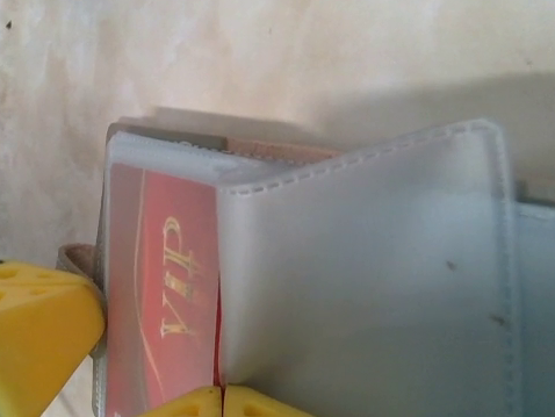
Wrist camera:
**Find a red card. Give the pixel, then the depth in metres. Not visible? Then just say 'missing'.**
(158, 292), 0.12 m

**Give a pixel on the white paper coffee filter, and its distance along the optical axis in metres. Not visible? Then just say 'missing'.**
missing

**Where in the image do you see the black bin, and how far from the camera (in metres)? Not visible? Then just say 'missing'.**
missing

